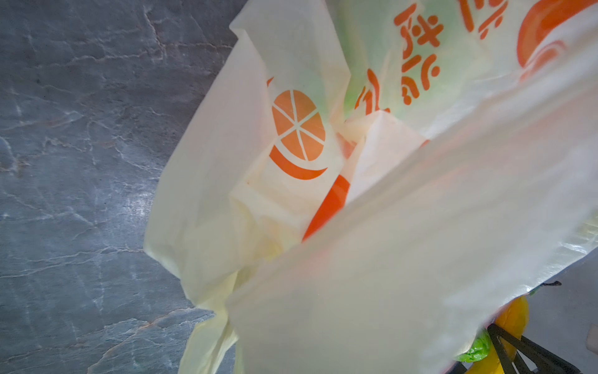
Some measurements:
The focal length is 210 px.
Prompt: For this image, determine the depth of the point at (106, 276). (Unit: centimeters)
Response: 13.9 cm

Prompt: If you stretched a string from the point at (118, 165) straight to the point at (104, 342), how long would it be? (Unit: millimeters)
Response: 131 mm

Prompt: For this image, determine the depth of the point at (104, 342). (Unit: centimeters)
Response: 15.5 cm

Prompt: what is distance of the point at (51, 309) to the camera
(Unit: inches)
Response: 5.2 in

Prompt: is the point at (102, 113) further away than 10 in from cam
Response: No

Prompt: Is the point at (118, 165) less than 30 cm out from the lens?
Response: Yes

